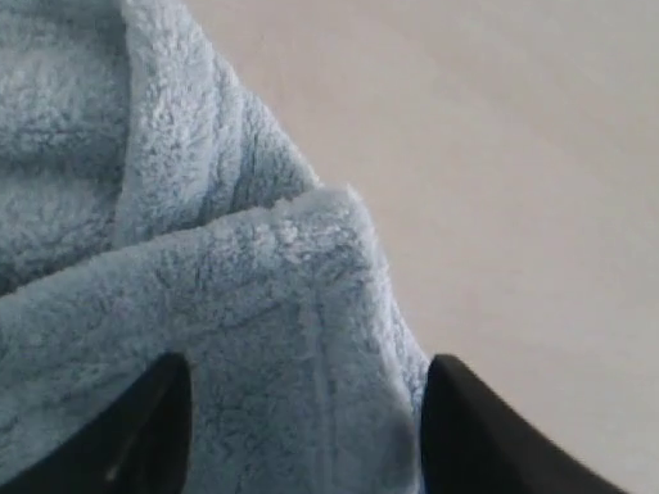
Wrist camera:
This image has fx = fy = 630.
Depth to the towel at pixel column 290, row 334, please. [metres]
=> About 0.135m.
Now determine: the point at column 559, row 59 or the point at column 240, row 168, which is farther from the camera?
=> The point at column 559, row 59.
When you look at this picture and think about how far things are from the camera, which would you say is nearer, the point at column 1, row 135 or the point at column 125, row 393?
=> The point at column 125, row 393.
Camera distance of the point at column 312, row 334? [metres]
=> About 0.135m.
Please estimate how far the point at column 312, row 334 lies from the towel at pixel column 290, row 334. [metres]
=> About 0.005m.
